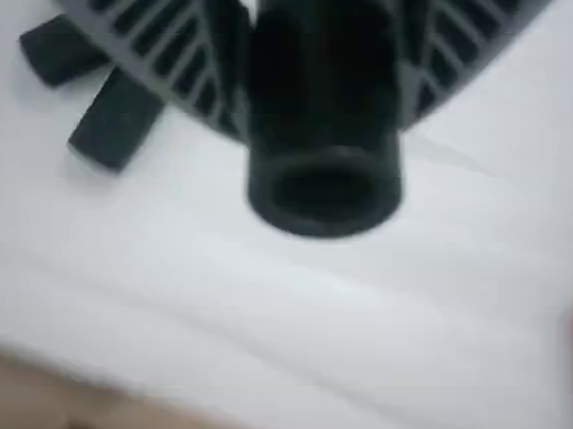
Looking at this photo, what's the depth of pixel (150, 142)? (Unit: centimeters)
~28.1 centimeters
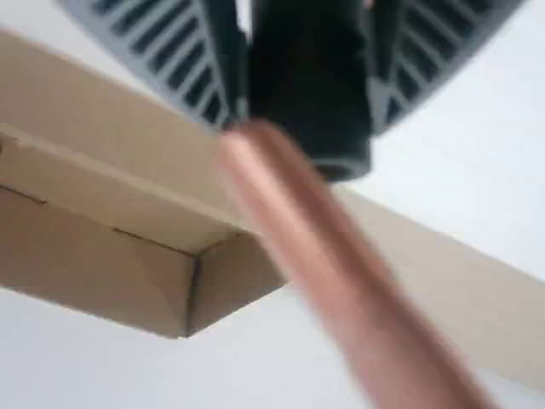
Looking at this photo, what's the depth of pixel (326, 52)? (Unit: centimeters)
~11.3 centimeters
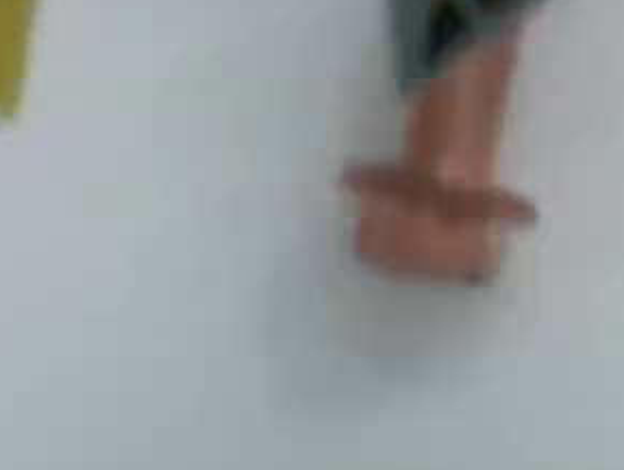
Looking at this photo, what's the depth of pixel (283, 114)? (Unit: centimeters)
~23.5 centimeters
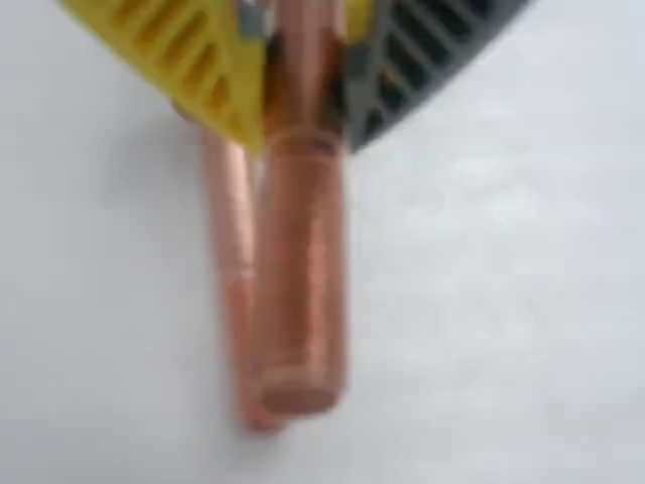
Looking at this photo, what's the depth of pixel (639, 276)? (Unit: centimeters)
~20.0 centimeters
